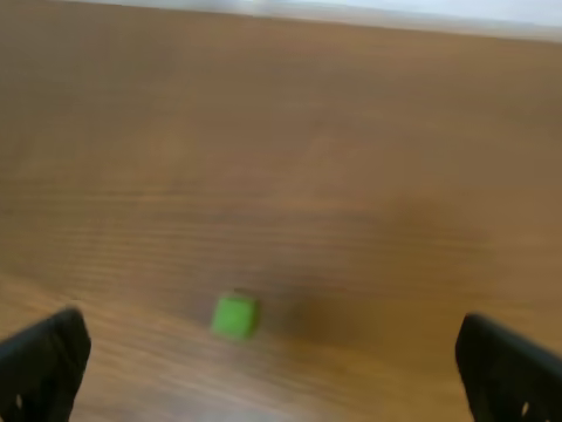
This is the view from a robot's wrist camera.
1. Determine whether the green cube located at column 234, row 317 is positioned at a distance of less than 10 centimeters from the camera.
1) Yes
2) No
2
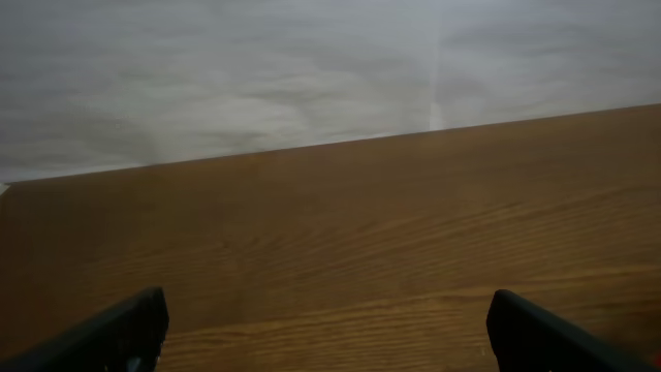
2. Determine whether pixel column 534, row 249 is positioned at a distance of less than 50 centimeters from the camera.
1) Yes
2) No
1
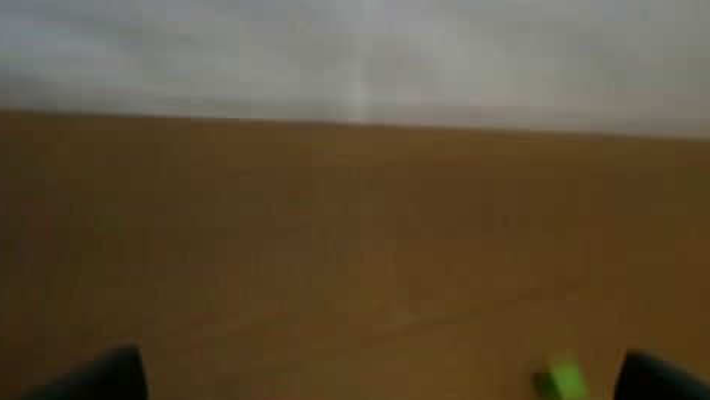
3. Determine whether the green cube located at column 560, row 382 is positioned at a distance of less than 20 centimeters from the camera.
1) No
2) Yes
1
